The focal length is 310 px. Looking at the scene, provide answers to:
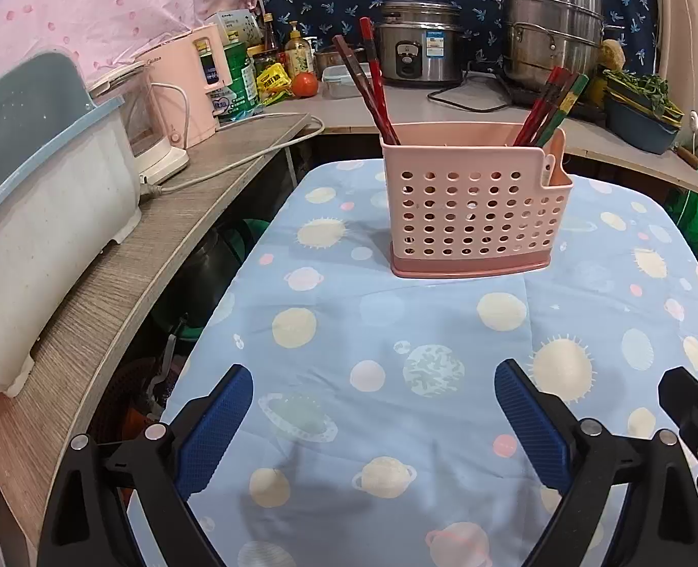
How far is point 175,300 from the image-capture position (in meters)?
0.520

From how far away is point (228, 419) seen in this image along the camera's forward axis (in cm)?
9.4

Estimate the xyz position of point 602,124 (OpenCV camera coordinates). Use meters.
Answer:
(0.648, -0.409, 0.530)

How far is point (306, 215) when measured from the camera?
42.6cm

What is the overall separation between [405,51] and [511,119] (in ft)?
1.086

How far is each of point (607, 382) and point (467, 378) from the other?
13.8 centimetres

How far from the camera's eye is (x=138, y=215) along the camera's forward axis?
0.368 meters

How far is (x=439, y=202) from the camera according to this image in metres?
0.254

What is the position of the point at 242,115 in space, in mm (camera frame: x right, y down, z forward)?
(-269, -407, 660)

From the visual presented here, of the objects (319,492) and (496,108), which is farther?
(496,108)

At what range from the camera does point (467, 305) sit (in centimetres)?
28.7

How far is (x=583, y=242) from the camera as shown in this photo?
314mm

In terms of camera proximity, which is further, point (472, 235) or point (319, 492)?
point (472, 235)

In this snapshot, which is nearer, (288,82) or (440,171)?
(440,171)

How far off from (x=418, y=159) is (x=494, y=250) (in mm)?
125

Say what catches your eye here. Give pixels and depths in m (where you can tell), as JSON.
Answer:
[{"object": "white-and-blue bin", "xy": [39, 229]}, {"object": "grey wooden counter", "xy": [177, 229], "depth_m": 0.336}, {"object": "steel steamer pot", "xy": [554, 40], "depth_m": 0.421}, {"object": "rice cooker", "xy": [421, 43], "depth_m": 0.602}, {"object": "pink perforated utensil holder", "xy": [472, 208], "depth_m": 0.253}, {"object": "blue planet-print tablecloth", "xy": [421, 428], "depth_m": 0.218}]

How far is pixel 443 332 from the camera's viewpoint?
0.895 feet

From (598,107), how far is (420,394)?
83.8 cm
